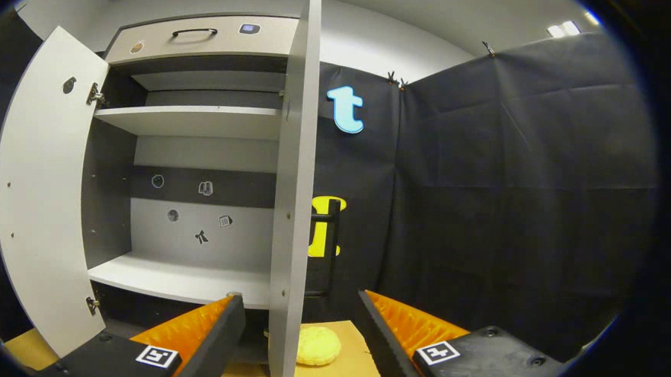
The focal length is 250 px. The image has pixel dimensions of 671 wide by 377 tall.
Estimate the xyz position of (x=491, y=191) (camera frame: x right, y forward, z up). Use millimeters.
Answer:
(594, 791, -14)

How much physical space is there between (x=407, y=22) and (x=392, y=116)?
216.2 centimetres

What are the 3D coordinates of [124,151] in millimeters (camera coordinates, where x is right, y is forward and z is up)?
(-620, 521, 129)

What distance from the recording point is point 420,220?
109.2 cm

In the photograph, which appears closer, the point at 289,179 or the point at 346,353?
the point at 289,179

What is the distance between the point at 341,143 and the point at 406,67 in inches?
54.67

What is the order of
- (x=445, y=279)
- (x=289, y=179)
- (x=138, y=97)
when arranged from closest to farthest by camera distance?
(x=289, y=179) → (x=138, y=97) → (x=445, y=279)

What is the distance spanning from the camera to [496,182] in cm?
77.7

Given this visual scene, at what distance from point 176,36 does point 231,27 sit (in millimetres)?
137

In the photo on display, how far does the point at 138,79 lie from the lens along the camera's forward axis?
476 mm

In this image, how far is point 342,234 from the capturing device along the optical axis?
1158 millimetres

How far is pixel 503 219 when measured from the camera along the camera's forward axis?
2.376ft

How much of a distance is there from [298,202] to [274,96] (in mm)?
653

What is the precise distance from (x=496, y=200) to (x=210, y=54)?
1.01m

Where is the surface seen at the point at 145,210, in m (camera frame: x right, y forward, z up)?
(-0.600, 0.604, -0.083)

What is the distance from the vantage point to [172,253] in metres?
0.63

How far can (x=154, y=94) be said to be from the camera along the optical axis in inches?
23.37

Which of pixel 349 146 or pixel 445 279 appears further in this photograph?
pixel 349 146

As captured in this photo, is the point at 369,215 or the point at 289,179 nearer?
the point at 289,179

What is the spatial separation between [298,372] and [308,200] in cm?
68.0

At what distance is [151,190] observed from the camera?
612mm

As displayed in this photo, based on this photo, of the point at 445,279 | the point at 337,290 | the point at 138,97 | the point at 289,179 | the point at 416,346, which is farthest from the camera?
the point at 337,290

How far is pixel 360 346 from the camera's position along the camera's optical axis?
68.6 centimetres
